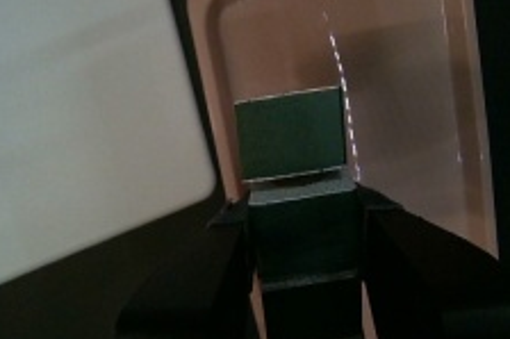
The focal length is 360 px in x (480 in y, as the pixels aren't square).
Prompt: Could you tell me how long the sushi at pixel <297, 139> is in the real world, in m? Number only.
Response: 0.033

Prompt: What's the camera's distance to the tray at pixel <420, 32>, in m? Number only.
Response: 0.203

Prompt: What is the distance between the tray at pixel <420, 32> and the sushi at pixel <297, 139>, measured point to point, in m? Number only.
Response: 0.123

Prompt: How far from the camera would you say the sushi at pixel <297, 139> is, in m? Number only.
Response: 0.117

